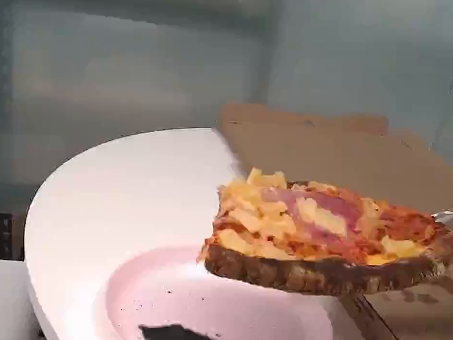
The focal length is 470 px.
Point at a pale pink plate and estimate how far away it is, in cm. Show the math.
Pixel: (280, 331)
Endpoints: (107, 285), (332, 337)
Apparent span = sqrt((332 - 107)^2 + (337 - 285)^2) = 231 px
Real span ≈ 19.1 cm
Depth = focal length * real span / apparent span = 470 * 19.1 / 231 = 38.9 cm
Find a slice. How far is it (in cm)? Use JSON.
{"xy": [297, 238], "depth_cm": 26.6}
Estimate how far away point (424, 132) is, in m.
1.121
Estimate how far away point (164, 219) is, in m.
0.547
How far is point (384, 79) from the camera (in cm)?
105.2
